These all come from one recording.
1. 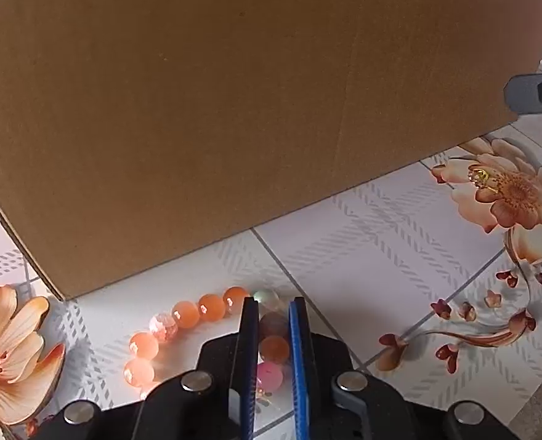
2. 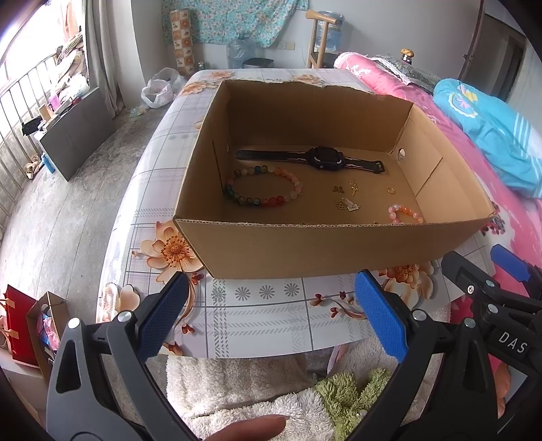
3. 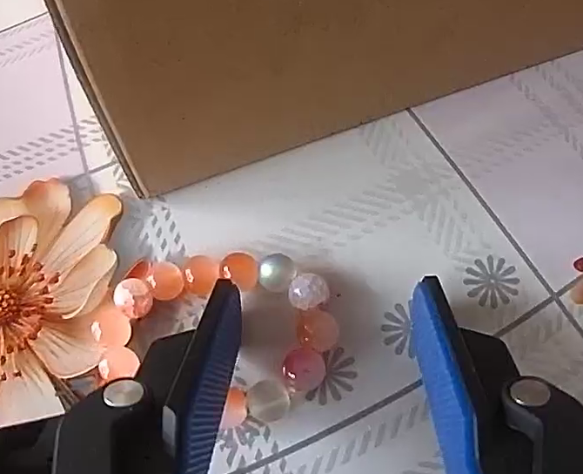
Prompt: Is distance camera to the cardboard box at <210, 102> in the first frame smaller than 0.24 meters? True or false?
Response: true

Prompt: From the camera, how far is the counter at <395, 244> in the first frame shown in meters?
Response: I'd say 0.155 meters.

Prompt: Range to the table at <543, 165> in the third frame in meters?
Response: Around 0.149 meters.

